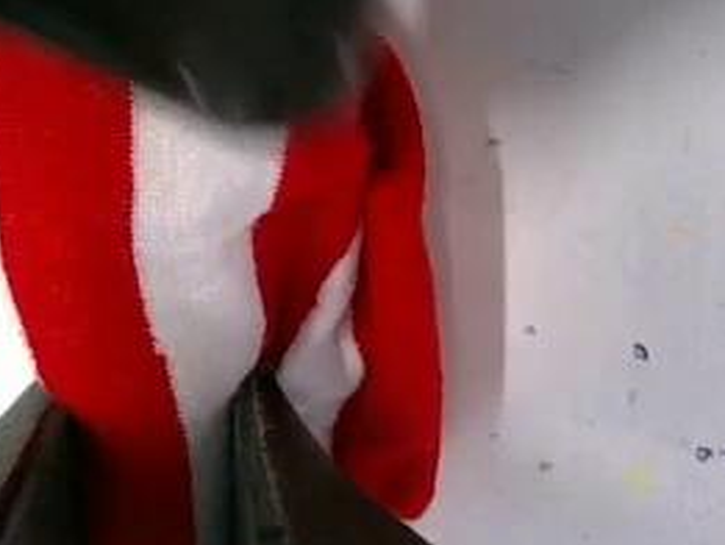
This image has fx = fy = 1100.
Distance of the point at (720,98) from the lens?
0.122 m

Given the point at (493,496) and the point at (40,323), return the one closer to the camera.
The point at (40,323)

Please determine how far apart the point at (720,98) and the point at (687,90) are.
0.003 m

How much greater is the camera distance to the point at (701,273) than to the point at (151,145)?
0.030 m

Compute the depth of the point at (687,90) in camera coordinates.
0.123 m

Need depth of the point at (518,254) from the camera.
0.138 m

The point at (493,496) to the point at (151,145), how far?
0.077 m

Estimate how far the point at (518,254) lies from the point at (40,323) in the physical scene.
0.059 m

